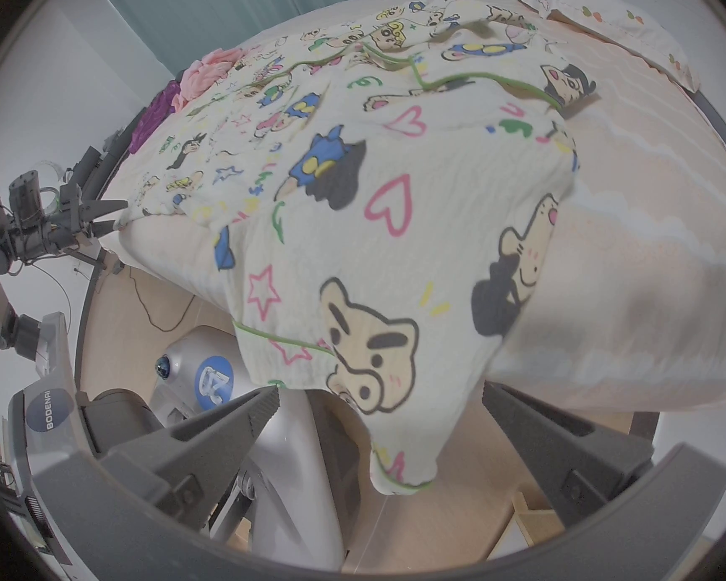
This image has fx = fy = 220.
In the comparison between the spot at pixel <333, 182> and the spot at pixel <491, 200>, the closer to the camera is the spot at pixel <491, 200>.
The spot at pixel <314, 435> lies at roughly 28.2cm from the camera.
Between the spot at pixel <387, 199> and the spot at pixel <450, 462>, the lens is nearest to the spot at pixel <387, 199>.
